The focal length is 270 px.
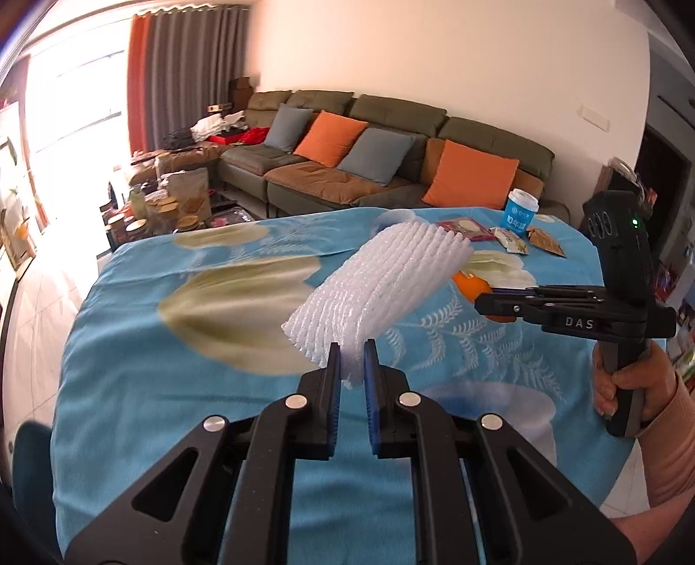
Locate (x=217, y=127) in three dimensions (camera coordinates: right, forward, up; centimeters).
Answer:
(-130.7, 209.3, 150.2)

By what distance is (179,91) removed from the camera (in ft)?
6.800

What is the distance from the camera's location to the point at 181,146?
1.951 meters

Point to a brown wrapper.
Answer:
[544,241]

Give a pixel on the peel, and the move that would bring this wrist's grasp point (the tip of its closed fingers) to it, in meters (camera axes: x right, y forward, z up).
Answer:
(471, 286), offset (0.104, 0.081, 0.028)

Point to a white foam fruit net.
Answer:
[382,286]

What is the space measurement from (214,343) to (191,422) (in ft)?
0.211

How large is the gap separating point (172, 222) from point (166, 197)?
15.1 cm

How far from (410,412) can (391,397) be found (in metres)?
0.011

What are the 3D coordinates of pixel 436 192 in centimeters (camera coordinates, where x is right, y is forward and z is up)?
(44.9, 127.0, 44.4)

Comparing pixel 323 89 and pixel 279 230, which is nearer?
pixel 279 230

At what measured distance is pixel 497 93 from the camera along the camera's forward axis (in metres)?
1.114

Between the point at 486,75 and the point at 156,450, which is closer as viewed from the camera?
the point at 156,450

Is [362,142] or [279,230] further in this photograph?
[362,142]

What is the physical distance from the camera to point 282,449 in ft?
0.181

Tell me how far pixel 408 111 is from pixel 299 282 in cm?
163.9

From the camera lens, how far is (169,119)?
7.210 feet

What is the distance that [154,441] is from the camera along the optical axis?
109mm

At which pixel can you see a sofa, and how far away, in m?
(413, 164), 1.403 m

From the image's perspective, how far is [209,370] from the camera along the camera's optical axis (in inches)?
6.30

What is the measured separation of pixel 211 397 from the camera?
0.477ft
